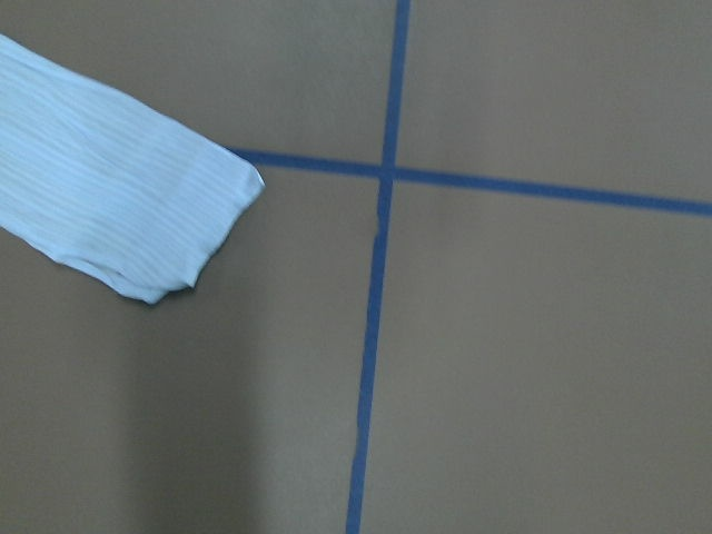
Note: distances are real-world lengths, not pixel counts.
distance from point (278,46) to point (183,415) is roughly 10.7 inches
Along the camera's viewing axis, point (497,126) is 15.0 inches out.
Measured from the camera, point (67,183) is 14.1 inches away.
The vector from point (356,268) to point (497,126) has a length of 5.8 inches.
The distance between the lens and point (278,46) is 14.6 inches.
